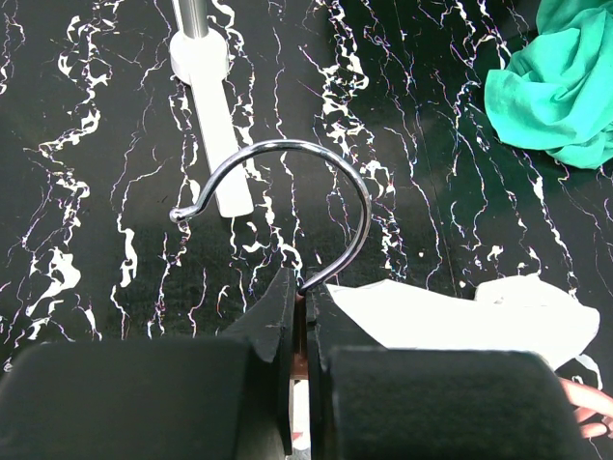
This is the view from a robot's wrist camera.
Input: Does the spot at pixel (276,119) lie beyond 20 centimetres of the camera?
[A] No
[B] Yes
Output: [B] Yes
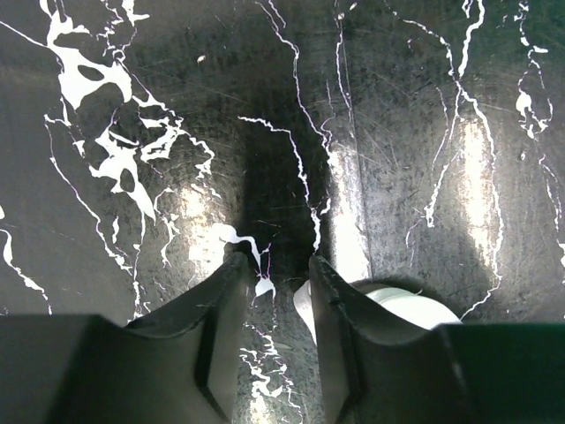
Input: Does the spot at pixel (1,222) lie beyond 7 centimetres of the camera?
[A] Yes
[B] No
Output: [A] Yes
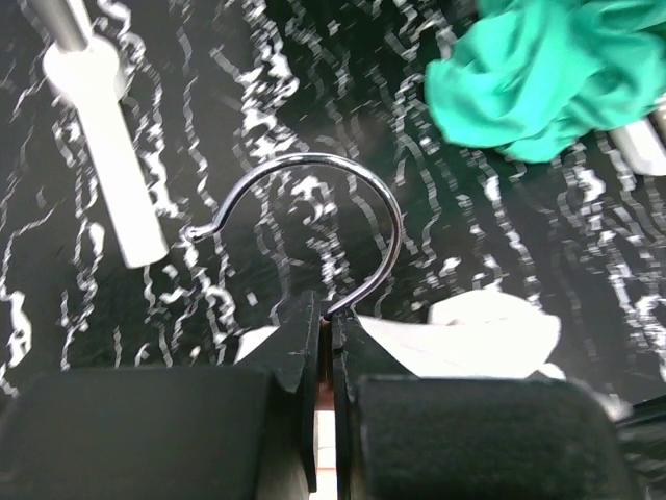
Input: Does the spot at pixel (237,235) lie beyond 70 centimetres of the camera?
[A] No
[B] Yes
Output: [A] No
